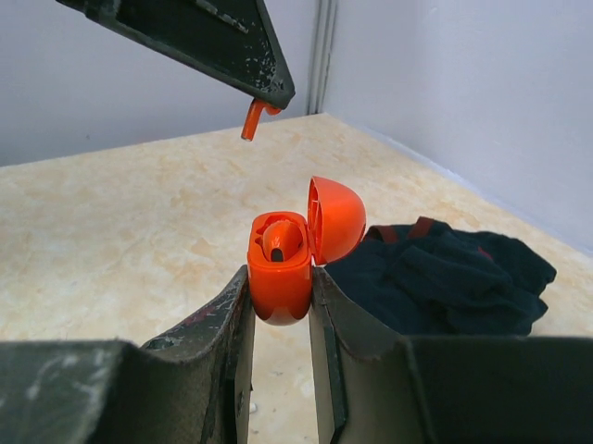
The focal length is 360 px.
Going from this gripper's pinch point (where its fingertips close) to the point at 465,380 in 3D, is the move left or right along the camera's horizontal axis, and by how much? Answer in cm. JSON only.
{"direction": "right", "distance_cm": 1.9}

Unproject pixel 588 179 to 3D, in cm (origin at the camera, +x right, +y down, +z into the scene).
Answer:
(40.8, -6.3, 50.1)

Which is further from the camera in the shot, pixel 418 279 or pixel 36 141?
pixel 36 141

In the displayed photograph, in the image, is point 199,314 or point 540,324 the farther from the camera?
point 540,324

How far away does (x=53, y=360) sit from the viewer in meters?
0.03

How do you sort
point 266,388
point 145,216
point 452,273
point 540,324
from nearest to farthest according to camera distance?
point 266,388 → point 452,273 → point 540,324 → point 145,216

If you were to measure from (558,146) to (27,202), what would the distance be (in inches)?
29.71

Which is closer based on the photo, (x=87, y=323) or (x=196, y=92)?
(x=87, y=323)

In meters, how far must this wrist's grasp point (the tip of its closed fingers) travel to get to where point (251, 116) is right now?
0.08

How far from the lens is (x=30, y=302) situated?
0.36 metres

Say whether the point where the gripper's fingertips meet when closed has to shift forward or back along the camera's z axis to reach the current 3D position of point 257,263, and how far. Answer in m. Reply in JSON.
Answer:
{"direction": "back", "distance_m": 0.039}

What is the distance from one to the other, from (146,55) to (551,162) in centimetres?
69.7

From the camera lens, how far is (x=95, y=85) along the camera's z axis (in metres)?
0.64

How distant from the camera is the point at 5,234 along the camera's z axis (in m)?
0.44

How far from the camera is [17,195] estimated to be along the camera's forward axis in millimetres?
502

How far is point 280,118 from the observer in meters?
0.89

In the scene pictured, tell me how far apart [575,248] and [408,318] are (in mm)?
354

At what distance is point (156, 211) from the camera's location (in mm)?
502

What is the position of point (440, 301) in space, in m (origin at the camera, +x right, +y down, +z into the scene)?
(0.134, 0.071, 0.335)

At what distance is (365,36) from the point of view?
0.75 metres

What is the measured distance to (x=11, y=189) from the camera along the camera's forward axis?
51.3cm

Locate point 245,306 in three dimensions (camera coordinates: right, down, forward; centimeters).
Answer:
(-1.6, 2.5, 11.1)

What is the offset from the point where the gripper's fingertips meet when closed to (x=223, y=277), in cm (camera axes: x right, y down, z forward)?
(-7.9, 4.0, 26.4)

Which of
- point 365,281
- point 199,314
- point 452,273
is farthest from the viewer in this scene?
point 365,281

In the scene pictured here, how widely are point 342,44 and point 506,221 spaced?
20.54 inches

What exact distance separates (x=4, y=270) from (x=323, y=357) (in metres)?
0.44

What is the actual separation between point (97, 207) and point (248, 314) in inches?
18.36
